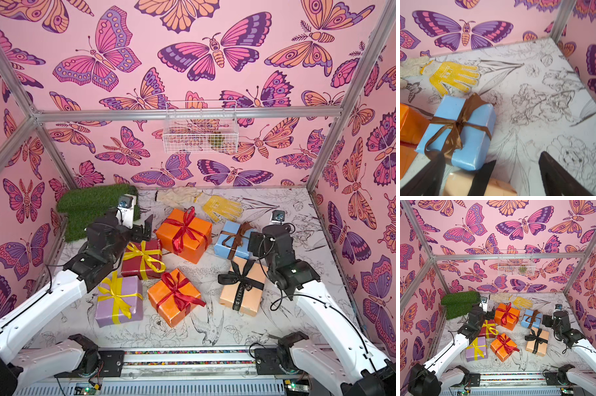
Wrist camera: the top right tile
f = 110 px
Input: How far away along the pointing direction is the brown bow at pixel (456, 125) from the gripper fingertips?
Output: 11.5 cm
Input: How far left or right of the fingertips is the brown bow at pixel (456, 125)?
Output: left 7.4 cm
